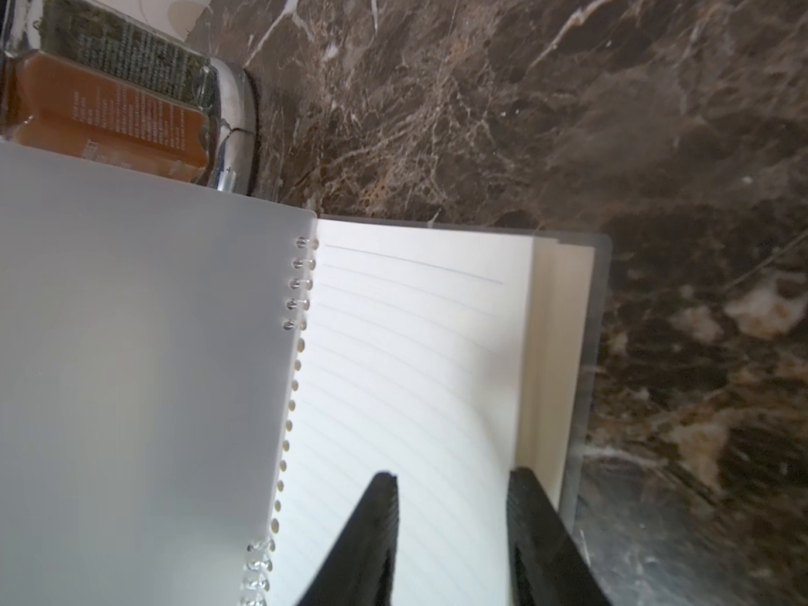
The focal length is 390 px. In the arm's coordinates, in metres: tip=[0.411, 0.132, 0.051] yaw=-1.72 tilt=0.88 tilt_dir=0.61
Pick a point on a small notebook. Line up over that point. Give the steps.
Small notebook: pixel (350, 349)
Going straight down, the gripper lands at: (513, 460)
Error right in the picture ≈ -0.082 m
Error up in the picture ≈ 0.026 m
Picture right, in the arm's axes = (cos(yaw), sin(yaw)) = (cos(-1.72), sin(-1.72)) = (-0.149, -0.989)
Picture up, in the arm's axes = (-sin(yaw), cos(yaw)) = (0.989, -0.149)
Move = error right · picture right + error up · picture up = -0.082 · (-0.149, -0.989) + 0.026 · (0.989, -0.149) = (0.038, 0.077) m
Goal = tip + move = (0.411, 0.132) + (0.038, 0.077) = (0.449, 0.209) m
Distance to move = √(0.038² + 0.077²) = 0.086 m
Lined up before moving (within 0.02 m)? 0.086 ≥ 0.02, so no
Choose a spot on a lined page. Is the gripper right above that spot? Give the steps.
Lined page: pixel (408, 376)
Going straight down, the gripper lands at: (513, 460)
Error right in the picture ≈ -0.046 m
Error up in the picture ≈ 0.018 m
Picture right, in the arm's axes = (cos(yaw), sin(yaw)) = (cos(-1.72), sin(-1.72)) = (-0.149, -0.989)
Picture up, in the arm's axes = (-sin(yaw), cos(yaw)) = (0.989, -0.149)
Move = error right · picture right + error up · picture up = -0.046 · (-0.149, -0.989) + 0.018 · (0.989, -0.149) = (0.025, 0.043) m
Goal = tip + move = (0.411, 0.132) + (0.025, 0.043) = (0.436, 0.175) m
Distance to move = √(0.025² + 0.043²) = 0.050 m
Lined up (within 0.02 m)? 0.050 ≥ 0.02, so no
